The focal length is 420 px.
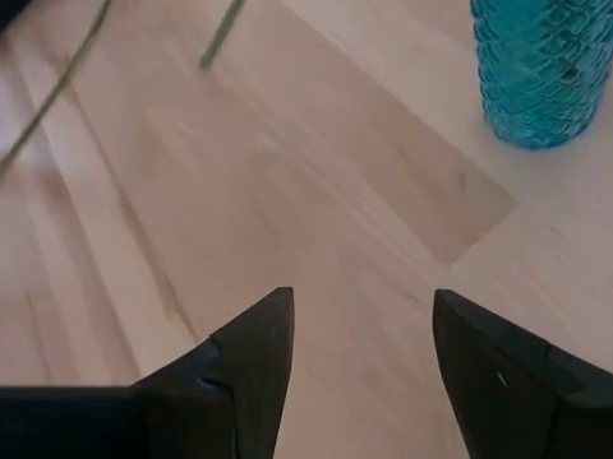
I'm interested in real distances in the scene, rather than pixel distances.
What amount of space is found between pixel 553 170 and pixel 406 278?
0.090m

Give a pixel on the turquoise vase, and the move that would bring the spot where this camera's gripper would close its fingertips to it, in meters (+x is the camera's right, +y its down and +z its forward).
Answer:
[551,66], offset (0.077, -0.081, 0.042)

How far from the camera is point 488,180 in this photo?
208 millimetres

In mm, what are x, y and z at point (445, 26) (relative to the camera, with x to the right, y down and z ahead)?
(85, -124, 246)

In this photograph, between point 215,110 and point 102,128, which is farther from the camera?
point 102,128

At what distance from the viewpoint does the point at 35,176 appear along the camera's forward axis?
39.1 centimetres

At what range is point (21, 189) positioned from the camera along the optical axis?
39.4 centimetres

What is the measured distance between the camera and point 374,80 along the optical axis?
0.257m

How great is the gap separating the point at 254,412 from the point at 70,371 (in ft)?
0.945

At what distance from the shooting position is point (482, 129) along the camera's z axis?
217 mm

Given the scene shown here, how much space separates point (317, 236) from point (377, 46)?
13.0 cm

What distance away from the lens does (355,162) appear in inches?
9.66

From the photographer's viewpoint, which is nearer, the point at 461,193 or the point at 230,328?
the point at 230,328

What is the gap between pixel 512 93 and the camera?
0.171 meters

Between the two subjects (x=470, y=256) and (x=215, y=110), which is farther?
(x=215, y=110)

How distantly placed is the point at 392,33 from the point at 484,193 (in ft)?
0.410

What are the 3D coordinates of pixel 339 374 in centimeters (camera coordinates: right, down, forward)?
(1.7, 7.6, 21.3)

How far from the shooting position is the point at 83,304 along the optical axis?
31.3 cm
